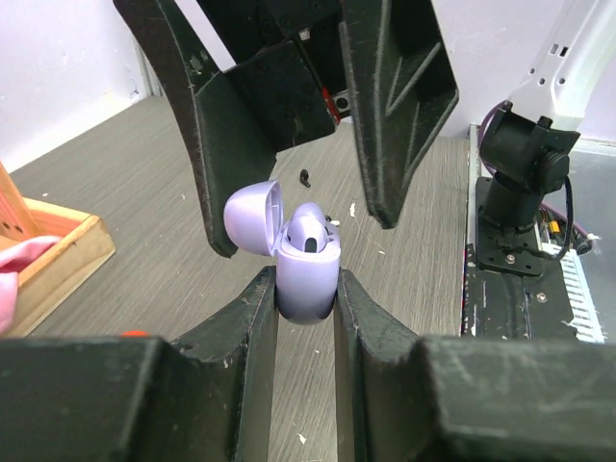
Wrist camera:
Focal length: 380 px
[request] Estimate the camera's range to point (160,108).
[reply] 810 millimetres
[request] How distant is point (296,321) from point (494,185)?
[reply] 427 millimetres
[request] Tell me the distance between the camera and point (107,426).
[reply] 30 millimetres
[request] How far is point (309,404) from me, looking through this camera?
[reply] 316 millimetres
[request] For my depth test, please say which of point (494,185) and point (585,51) is the farther object.
[reply] point (494,185)
